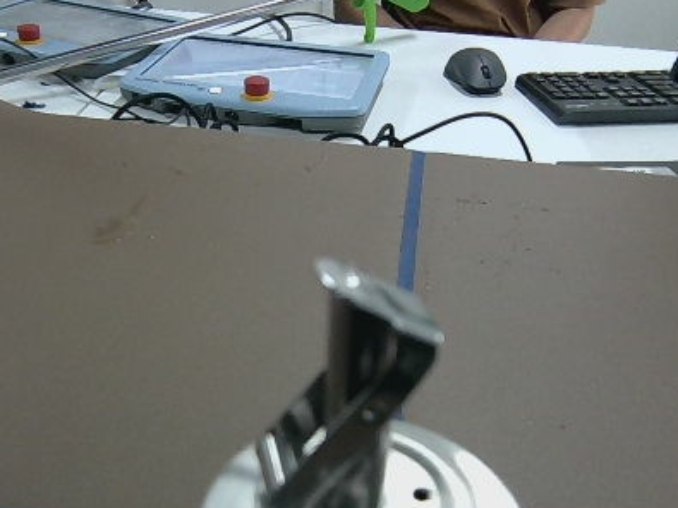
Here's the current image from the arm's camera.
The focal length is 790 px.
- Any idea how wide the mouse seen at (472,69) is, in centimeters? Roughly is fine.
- 8 centimeters
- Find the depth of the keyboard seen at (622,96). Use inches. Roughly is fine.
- 39 inches
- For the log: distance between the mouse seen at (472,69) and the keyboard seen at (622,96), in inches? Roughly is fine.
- 7 inches
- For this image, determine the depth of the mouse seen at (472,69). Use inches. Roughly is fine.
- 41 inches
